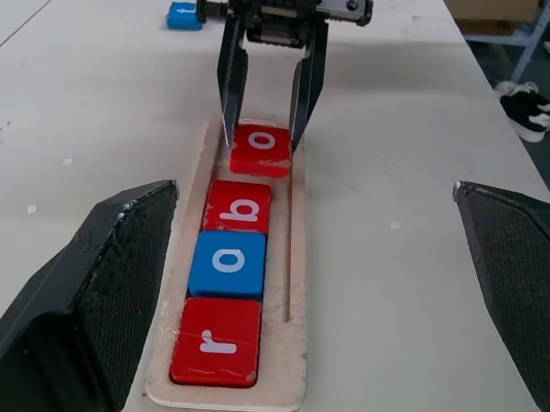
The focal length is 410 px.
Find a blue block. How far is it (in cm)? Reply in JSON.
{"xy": [228, 270], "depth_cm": 17.7}
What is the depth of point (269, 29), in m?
0.23
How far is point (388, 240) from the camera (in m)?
0.20
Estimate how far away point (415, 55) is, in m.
0.34
